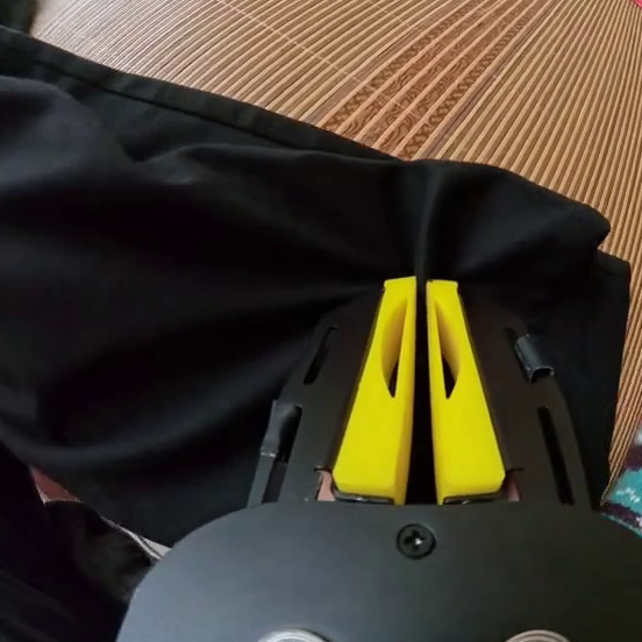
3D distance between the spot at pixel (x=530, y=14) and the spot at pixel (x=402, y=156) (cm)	26.2
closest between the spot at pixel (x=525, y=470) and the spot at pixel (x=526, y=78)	spot at pixel (x=525, y=470)
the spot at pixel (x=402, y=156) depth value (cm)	18.0
